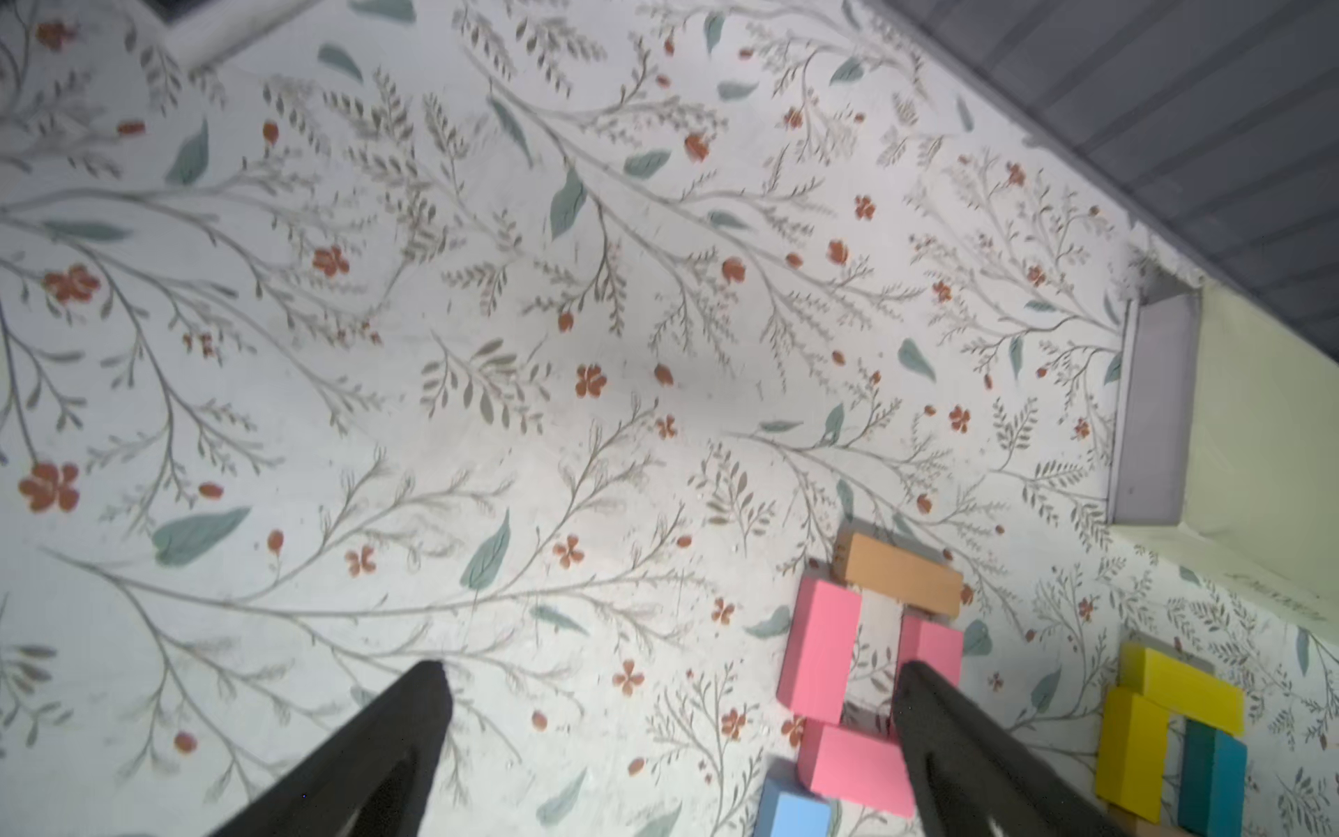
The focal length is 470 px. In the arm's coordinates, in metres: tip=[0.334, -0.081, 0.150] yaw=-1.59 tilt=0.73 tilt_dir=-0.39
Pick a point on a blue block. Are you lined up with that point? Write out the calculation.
Blue block: pixel (1215, 754)
Where the gripper would land if it went straight down: (582, 589)
Error right in the image ≈ 0.392 m
Error up in the image ≈ -0.107 m
Image right, in the arm's axes = (cos(yaw), sin(yaw)) = (cos(-1.59), sin(-1.59)) = (-0.019, -1.000)
Image up, in the arm's axes = (-sin(yaw), cos(yaw)) = (1.000, -0.019)
Move = error right × image right + error up × image up = 0.392 × (-0.019, -1.000) + (-0.107) × (1.000, -0.019) = (-0.114, -0.390) m
Target = tip + move = (0.334, -0.081) + (-0.114, -0.390) = (0.220, -0.471) m
Distance to move = √((-0.114)² + (-0.390)²) = 0.406 m
Lined up (within 0.02 m)? 0.406 ≥ 0.02, so no
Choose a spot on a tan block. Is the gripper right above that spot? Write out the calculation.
Tan block: pixel (872, 565)
Where the gripper would land if it went straight down: (582, 589)
Error right in the image ≈ 0.150 m
Error up in the image ≈ 0.007 m
Image right, in the arm's axes = (cos(yaw), sin(yaw)) = (cos(-1.59), sin(-1.59)) = (-0.019, -1.000)
Image up, in the arm's axes = (-sin(yaw), cos(yaw)) = (1.000, -0.019)
Move = error right × image right + error up × image up = 0.150 × (-0.019, -1.000) + 0.007 × (1.000, -0.019) = (0.004, -0.150) m
Target = tip + move = (0.334, -0.081) + (0.004, -0.150) = (0.338, -0.231) m
Distance to move = √(0.004² + (-0.150)²) = 0.150 m
Lined up (within 0.02 m)? 0.150 ≥ 0.02, so no
